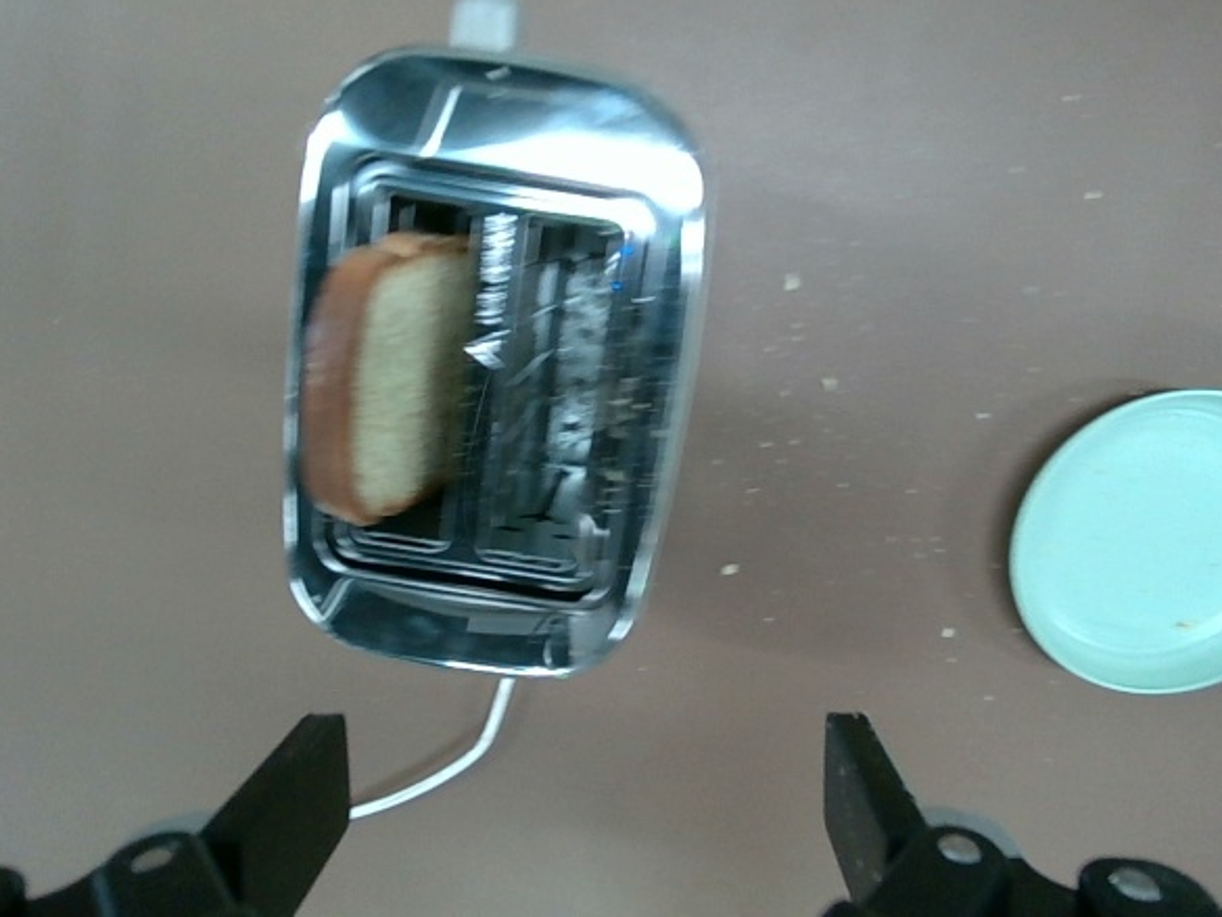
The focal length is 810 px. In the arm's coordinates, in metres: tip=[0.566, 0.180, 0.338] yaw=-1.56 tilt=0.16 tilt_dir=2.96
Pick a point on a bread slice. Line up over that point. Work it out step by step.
Bread slice: pixel (389, 322)
Going straight down, the gripper lands at: (625, 479)
Gap right in the image ≈ -0.080 m
Gap up in the image ≈ 0.068 m
Image right, in the arm's axes = (cos(yaw), sin(yaw)) = (cos(-1.56), sin(-1.56)) = (0.011, -1.000)
Image up, in the arm's axes = (-sin(yaw), cos(yaw)) = (1.000, 0.011)
Move = gap right × image right + gap up × image up = -0.080 × (0.011, -1.000) + 0.068 × (1.000, 0.011) = (0.067, 0.081) m
Target = tip + move = (0.566, 0.180) + (0.067, 0.081) = (0.633, 0.261) m
Distance to move = √(0.067² + 0.081²) = 0.105 m
Lined up before moving (within 0.02 m)? 0.105 ≥ 0.02, so no
